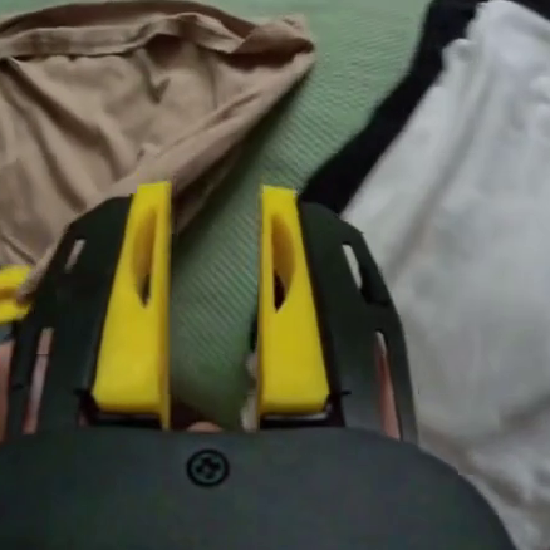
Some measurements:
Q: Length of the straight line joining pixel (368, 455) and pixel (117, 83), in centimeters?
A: Somewhere around 40.2 cm.
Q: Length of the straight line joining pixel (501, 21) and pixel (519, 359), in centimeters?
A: Somewhere around 19.5 cm.
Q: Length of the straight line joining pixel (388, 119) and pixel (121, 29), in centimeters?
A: Somewhere around 32.2 cm.
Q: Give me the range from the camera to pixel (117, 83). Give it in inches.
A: 12.6 in, roughly.
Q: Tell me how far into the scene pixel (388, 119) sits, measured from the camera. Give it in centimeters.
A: About 20.4 cm from the camera.
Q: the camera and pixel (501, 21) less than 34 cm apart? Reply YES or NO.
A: YES
